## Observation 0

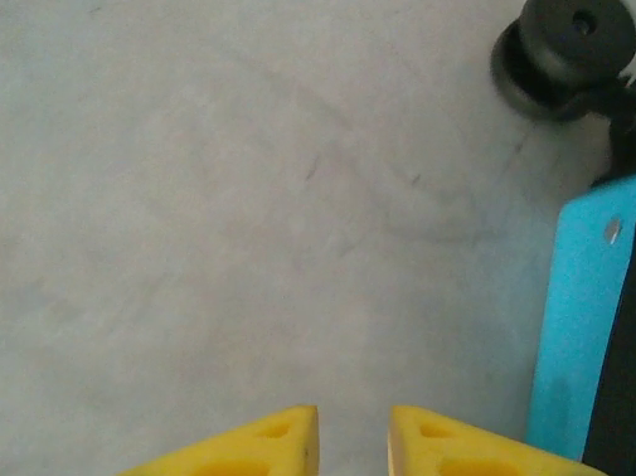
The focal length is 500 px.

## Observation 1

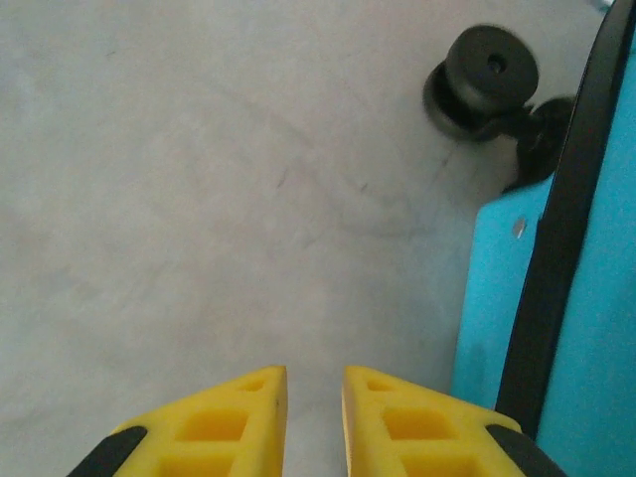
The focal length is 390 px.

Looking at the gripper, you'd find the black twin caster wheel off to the right in this shot.
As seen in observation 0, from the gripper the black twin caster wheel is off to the right.
